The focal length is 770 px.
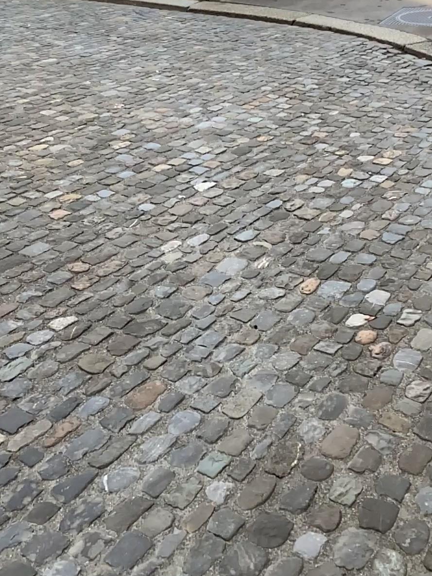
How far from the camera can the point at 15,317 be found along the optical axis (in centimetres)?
280

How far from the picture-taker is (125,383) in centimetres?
244

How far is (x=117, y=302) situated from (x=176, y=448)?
85cm

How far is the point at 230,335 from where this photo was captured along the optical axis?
8.74ft

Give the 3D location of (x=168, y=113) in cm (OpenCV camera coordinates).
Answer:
(-30, -111, 492)

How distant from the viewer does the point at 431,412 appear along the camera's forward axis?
228 centimetres

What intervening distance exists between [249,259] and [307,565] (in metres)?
1.57

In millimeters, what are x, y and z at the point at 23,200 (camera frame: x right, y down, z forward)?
(-927, -419, 3759)

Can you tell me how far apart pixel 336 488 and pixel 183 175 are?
2.31 m

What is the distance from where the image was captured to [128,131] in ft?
15.2

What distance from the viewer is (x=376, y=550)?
1830 millimetres

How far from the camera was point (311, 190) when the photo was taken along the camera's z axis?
3.79 m

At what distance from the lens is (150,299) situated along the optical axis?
9.49 feet

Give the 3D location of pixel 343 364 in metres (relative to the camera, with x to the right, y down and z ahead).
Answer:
(0.42, 0.25, 2.50)

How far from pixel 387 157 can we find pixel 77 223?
174 cm

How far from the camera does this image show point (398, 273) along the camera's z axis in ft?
9.93
